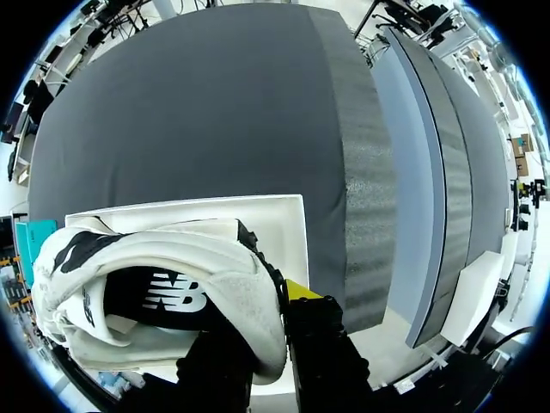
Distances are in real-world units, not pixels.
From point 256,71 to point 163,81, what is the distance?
21.9 centimetres

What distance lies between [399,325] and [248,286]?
0.768 meters

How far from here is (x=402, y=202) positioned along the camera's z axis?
53.9cm

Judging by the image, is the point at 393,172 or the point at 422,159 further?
the point at 422,159

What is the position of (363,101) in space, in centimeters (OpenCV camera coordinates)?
(20.1, -24.2, 31.3)

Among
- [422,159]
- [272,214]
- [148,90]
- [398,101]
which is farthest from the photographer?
[398,101]

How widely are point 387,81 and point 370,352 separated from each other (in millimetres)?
1045

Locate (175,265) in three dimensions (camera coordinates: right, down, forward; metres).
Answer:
(-0.040, 0.022, 0.065)

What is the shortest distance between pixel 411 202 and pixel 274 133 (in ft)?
1.726

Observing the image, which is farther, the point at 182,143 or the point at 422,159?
the point at 422,159

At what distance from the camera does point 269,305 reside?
7.2 centimetres

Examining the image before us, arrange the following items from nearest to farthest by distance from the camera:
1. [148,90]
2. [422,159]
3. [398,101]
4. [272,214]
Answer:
[272,214] → [148,90] → [422,159] → [398,101]

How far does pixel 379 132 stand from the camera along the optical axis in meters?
0.318

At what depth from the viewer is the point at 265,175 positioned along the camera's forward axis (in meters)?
0.304

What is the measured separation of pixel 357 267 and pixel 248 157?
0.963 feet

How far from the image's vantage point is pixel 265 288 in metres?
0.075

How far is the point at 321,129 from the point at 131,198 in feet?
1.313

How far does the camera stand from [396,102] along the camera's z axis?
1.548ft

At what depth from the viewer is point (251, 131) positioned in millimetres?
300

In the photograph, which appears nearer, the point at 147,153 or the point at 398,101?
the point at 147,153

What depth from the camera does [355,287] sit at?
327 millimetres

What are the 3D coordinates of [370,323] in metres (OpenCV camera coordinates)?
(0.238, 0.273, 0.334)

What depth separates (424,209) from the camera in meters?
0.437
